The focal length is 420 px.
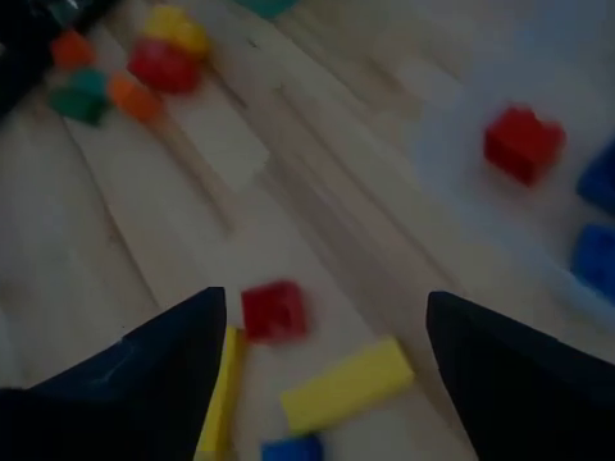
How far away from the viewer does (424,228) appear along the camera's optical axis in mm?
245

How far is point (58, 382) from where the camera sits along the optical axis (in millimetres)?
59

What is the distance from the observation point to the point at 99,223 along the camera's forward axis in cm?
34.8

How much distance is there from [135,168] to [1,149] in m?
0.211

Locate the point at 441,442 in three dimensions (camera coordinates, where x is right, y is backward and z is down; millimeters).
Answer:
(67, -209, 106)

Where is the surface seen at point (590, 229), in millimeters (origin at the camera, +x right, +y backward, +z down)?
(130, -195, 0)

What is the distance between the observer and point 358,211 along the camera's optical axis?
0.865 feet

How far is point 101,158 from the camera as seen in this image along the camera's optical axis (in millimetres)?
374

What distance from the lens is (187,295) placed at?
29.2cm

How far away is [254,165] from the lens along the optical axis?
30.5 centimetres

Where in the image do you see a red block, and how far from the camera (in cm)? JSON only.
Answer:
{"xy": [272, 309], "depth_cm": 24.0}

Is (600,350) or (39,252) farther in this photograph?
(39,252)

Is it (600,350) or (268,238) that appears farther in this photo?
(268,238)

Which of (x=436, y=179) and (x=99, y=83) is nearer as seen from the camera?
(x=436, y=179)

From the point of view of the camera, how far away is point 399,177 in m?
0.261

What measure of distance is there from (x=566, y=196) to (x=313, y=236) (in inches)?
5.62

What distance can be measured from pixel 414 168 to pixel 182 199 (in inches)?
6.91

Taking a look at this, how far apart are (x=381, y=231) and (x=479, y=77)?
114mm
